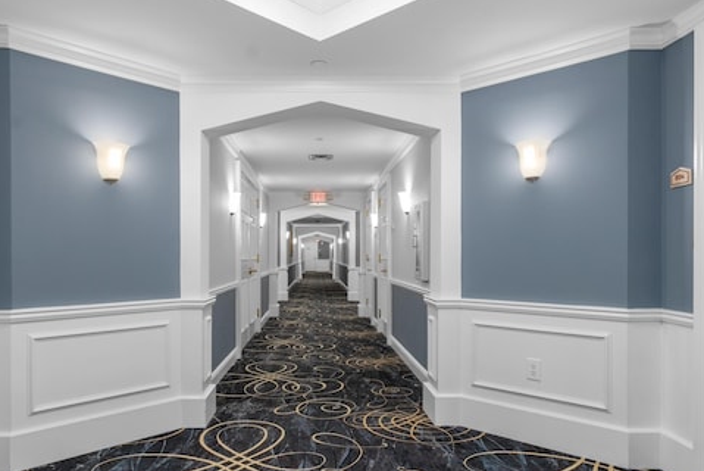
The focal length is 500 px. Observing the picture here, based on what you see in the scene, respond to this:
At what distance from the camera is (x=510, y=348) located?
147 inches

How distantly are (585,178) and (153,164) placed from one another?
3.08m

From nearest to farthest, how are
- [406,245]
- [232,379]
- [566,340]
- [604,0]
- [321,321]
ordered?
1. [604,0]
2. [566,340]
3. [232,379]
4. [406,245]
5. [321,321]

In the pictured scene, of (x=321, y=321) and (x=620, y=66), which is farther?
(x=321, y=321)

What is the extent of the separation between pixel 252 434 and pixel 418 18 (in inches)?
121

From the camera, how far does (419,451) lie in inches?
133

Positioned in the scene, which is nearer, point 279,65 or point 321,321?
point 279,65

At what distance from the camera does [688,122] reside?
3.11m

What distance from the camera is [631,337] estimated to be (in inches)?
129

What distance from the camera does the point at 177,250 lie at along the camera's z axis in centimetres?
381

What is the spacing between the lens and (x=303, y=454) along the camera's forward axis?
3287 mm

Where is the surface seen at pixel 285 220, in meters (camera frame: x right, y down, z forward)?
(-2.17, -0.48, 16.11)

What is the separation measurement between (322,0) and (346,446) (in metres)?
3.00

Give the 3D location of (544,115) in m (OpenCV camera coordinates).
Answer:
(1.36, -0.84, 3.68)

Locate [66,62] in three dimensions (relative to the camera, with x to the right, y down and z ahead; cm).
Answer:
(-191, -115, 328)

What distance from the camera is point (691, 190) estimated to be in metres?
3.07

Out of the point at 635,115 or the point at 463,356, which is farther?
the point at 463,356

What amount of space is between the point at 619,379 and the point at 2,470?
3959mm

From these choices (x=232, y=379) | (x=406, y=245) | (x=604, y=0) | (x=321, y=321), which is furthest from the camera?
(x=321, y=321)

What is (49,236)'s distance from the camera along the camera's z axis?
10.3ft

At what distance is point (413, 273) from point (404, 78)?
8.19 feet

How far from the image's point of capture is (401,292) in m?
6.68

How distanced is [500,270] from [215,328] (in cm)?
274
